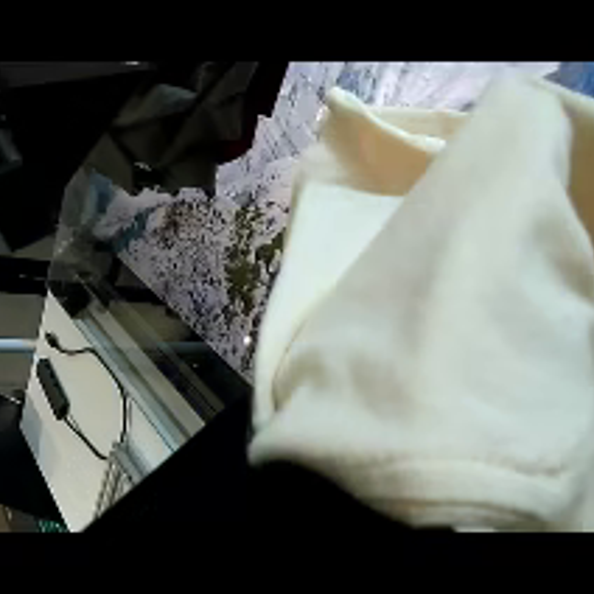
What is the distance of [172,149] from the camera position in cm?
64.4

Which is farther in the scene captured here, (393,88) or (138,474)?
(138,474)

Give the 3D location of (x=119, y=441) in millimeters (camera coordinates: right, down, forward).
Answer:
(-227, 185, 801)

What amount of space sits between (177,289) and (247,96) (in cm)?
22.7

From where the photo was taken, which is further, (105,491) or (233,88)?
(105,491)

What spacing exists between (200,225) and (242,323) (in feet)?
0.43

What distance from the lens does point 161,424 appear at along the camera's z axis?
28.72 inches

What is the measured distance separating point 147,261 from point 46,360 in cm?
35.7

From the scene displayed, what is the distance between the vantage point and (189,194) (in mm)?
707

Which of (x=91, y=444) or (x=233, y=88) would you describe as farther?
(x=91, y=444)

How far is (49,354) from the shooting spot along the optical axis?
39.59 inches

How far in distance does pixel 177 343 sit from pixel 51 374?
383 mm

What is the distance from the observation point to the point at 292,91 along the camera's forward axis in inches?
23.16

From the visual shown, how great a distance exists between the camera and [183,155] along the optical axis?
658mm

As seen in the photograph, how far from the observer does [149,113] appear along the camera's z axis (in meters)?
0.60

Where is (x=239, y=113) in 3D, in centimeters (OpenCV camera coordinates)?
(-5.4, -17.1, 60.8)

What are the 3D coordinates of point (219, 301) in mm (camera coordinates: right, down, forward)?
(-78, 4, 651)

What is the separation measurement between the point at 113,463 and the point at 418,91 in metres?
0.57

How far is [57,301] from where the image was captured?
98.9 centimetres

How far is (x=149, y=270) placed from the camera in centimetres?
76.8

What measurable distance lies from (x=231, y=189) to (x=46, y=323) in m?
0.53
